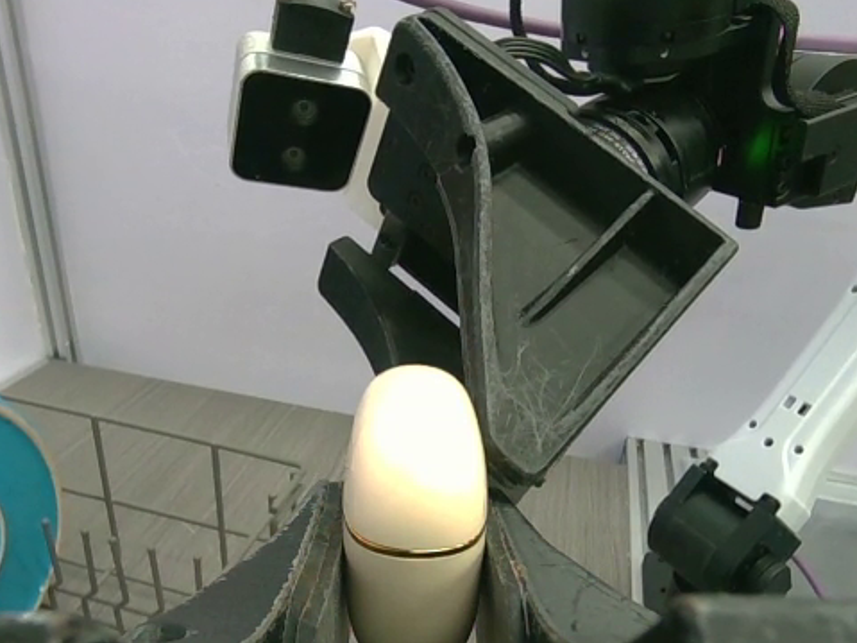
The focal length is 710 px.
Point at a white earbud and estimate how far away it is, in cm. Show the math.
Position in the image: (417, 471)
Edges: (344, 517), (485, 517)
Apparent size = 485 - 344 = 141 px
Actual size ≈ 2.1 cm
Depth = focal length * actual size / apparent size = 710 * 2.1 / 141 = 10.6 cm
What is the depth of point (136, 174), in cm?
79.1
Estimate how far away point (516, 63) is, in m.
0.175
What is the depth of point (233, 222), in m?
0.789
